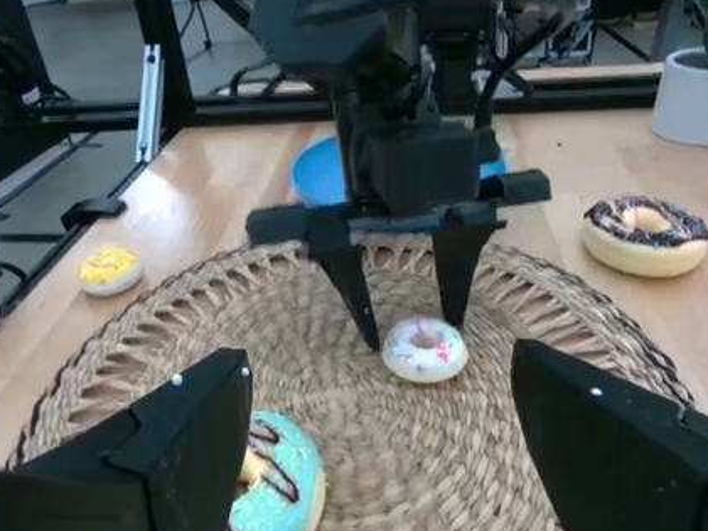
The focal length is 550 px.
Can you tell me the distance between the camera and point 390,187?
0.26 meters

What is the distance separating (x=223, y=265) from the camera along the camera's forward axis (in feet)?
1.38

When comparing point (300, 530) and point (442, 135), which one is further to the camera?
point (442, 135)

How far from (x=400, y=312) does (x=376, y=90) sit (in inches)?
5.82

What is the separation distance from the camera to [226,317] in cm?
36.8

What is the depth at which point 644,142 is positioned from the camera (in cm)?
58.6

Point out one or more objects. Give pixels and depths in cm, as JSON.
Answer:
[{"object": "donut", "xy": [425, 353], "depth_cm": 30.4}]

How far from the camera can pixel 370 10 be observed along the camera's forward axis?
225mm

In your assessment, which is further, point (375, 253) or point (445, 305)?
point (375, 253)

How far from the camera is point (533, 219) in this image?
467mm

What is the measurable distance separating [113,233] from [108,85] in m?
3.04

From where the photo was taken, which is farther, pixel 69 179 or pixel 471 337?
pixel 69 179

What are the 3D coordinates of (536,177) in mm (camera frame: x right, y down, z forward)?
(104, -50, 318)

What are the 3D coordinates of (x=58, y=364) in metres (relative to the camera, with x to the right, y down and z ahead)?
(-0.192, 0.065, 0.347)

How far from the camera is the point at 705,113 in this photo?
0.56 m

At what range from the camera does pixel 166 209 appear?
20.65 inches

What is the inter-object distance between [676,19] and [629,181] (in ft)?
7.56

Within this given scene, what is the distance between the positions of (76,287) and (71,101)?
479 mm
